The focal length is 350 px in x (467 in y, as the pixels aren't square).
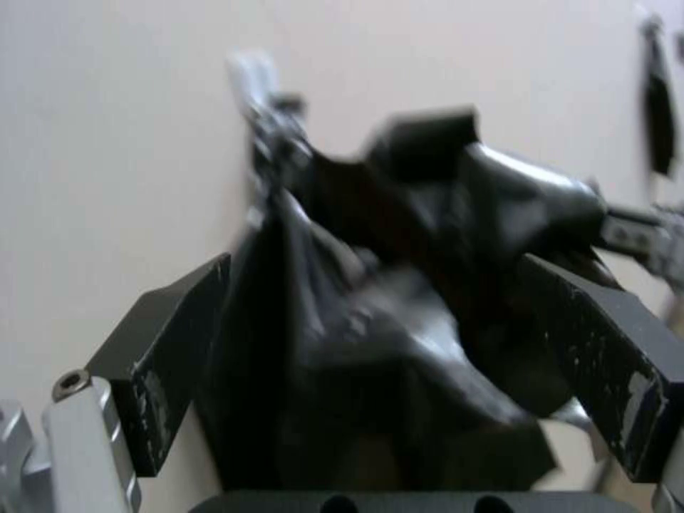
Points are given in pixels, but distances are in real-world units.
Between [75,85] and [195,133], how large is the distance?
88 mm

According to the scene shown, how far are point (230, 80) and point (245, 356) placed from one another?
0.195 metres

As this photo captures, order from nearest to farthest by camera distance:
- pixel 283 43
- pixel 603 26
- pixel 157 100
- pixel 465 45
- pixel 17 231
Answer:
pixel 17 231, pixel 157 100, pixel 283 43, pixel 465 45, pixel 603 26

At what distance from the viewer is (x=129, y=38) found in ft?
0.942

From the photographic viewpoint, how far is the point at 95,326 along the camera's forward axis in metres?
0.268

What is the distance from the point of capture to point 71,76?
0.265 m

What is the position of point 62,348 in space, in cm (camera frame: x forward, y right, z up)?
(25.6, -20.8, -5.2)

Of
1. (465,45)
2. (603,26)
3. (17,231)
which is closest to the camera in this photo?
(17,231)

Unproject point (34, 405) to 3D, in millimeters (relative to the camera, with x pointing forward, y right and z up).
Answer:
(247, -220, -81)

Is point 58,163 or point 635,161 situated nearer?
point 58,163

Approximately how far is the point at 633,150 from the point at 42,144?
46.00 inches

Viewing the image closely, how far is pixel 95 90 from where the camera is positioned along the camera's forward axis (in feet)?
0.895

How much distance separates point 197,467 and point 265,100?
26.4 centimetres

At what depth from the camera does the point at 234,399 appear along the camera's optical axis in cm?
28.3

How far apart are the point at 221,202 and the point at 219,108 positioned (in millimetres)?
66

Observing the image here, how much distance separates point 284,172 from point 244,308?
0.101 m

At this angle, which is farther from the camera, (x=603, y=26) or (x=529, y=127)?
(x=603, y=26)

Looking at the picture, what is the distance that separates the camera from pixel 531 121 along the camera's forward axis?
631 mm

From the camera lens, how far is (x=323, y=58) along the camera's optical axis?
0.390m

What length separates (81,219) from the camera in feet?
0.871

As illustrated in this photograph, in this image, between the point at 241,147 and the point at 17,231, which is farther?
the point at 241,147

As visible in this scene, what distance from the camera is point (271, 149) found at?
0.331 meters

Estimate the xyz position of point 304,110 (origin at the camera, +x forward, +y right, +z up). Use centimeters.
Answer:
(37.6, -4.1, 11.8)
